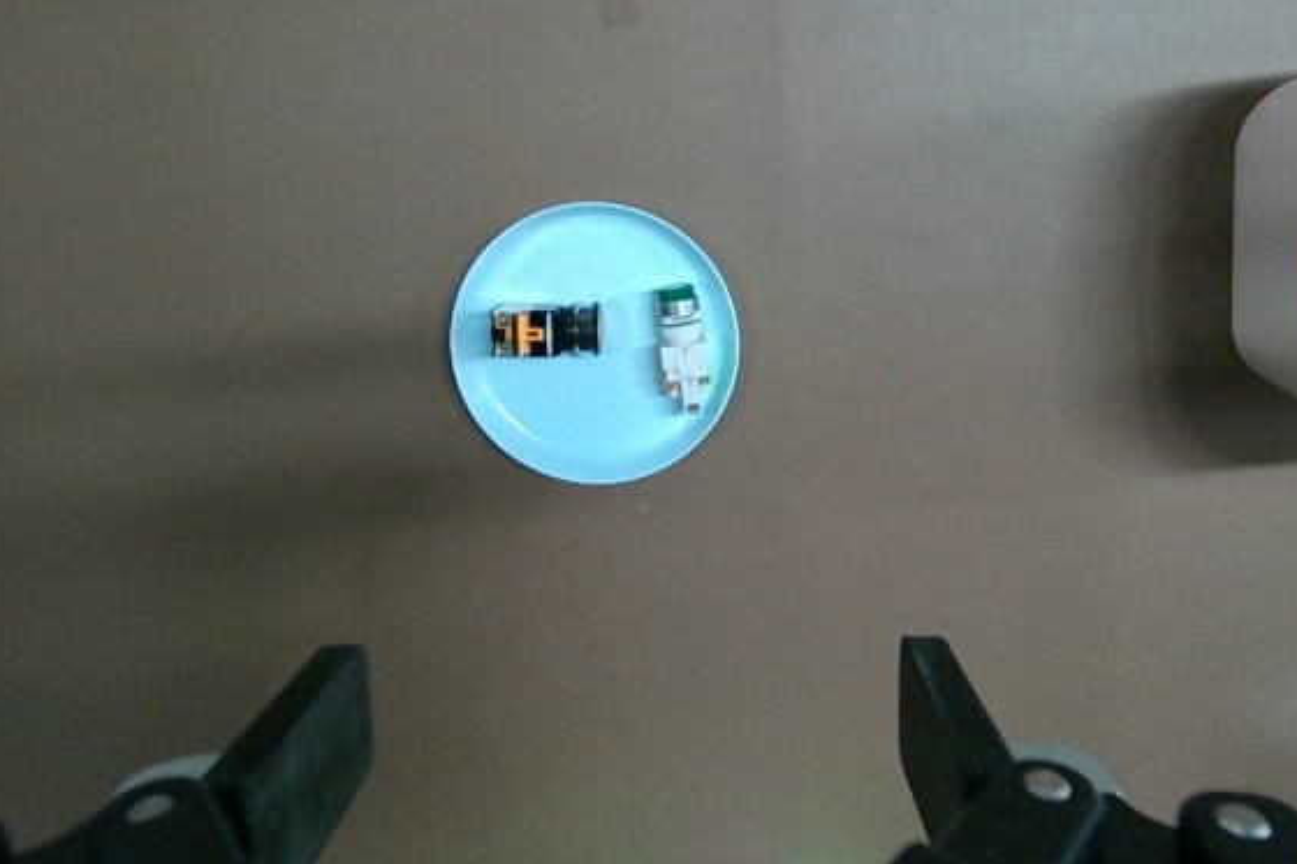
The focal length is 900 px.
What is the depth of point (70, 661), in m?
0.638
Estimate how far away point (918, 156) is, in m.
0.570
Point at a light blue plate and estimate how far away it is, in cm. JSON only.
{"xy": [589, 420], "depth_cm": 60.0}
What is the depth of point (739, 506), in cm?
61.5
